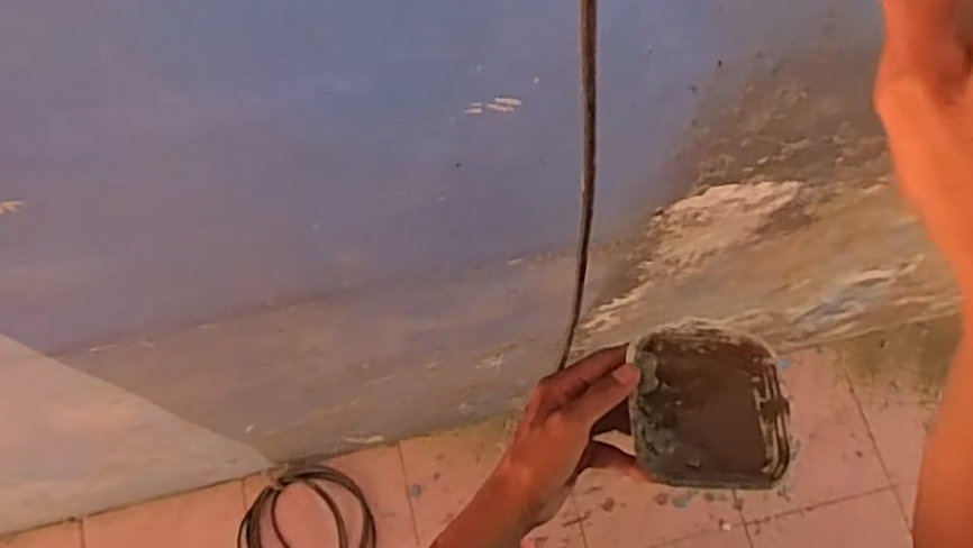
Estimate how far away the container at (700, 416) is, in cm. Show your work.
Endpoints: (702, 322), (702, 488)
Actual size ≈ 12.2 cm
Apparent size = 488 - 322 = 166 px
Focal length ≈ 780 px
Distance from the camera = focal length * actual size / apparent size = 780 * 12.2 / 166 = 57.3 cm
